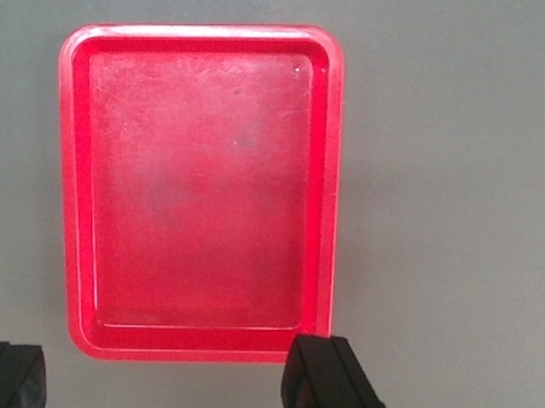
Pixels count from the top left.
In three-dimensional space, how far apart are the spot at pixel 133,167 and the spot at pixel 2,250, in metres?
0.166 metres
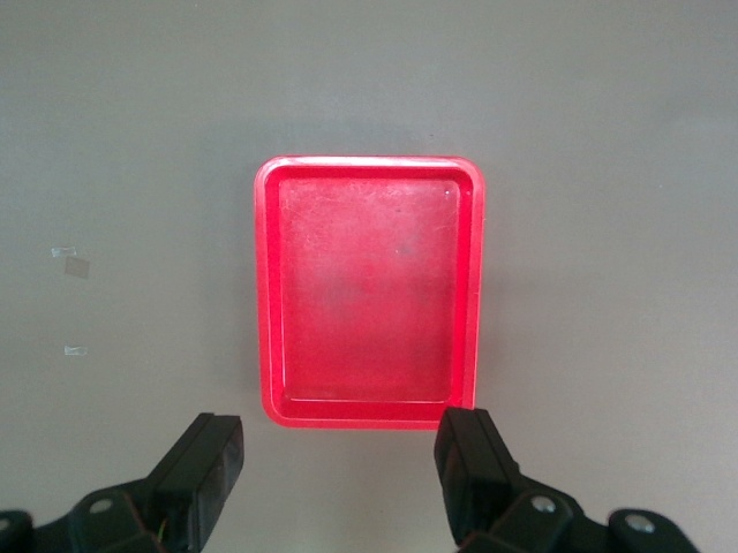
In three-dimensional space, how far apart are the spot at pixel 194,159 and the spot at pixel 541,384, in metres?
0.517 metres
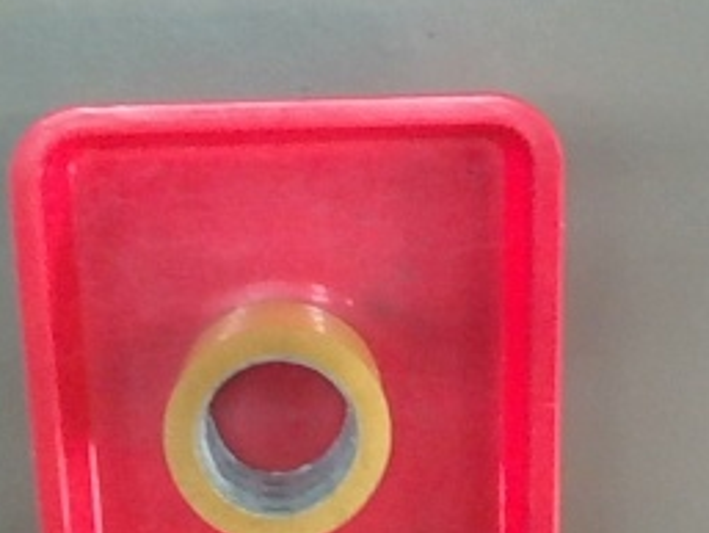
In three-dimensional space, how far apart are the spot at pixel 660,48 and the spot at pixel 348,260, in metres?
0.189 metres
